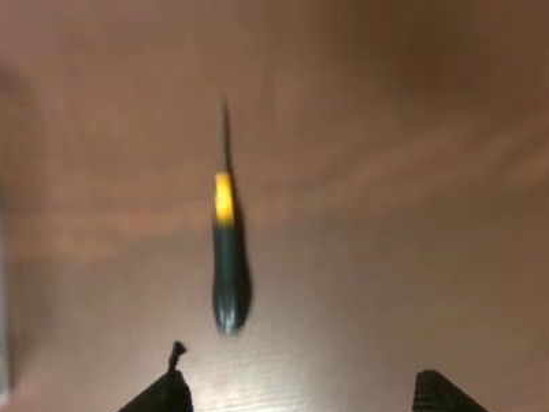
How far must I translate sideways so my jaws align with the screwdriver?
Close to 4.4 centimetres to the left.
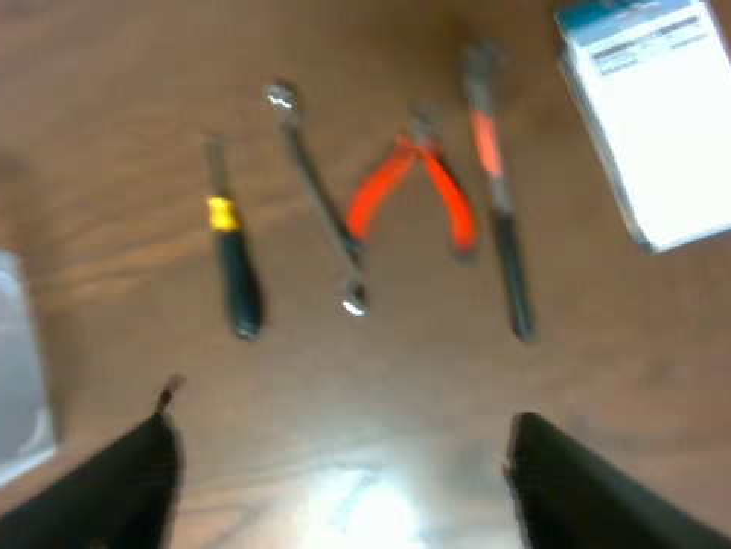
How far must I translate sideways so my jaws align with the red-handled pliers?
Close to 4.9 centimetres to the right.
